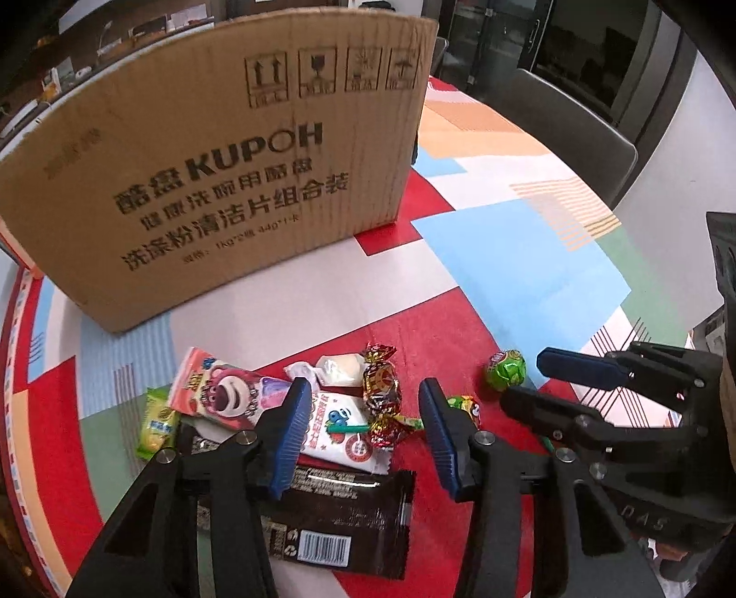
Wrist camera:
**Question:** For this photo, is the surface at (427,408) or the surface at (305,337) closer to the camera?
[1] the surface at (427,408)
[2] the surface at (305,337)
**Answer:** 1

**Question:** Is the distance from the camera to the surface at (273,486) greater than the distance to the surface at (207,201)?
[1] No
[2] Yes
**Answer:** 1

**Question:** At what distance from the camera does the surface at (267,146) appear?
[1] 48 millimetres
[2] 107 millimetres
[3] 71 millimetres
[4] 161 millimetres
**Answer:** 2

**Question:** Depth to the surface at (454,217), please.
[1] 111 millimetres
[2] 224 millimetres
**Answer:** 2

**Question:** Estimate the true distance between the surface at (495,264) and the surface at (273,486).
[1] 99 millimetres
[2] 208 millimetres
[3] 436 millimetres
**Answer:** 2

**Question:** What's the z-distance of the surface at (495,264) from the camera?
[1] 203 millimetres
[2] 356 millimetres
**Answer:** 1

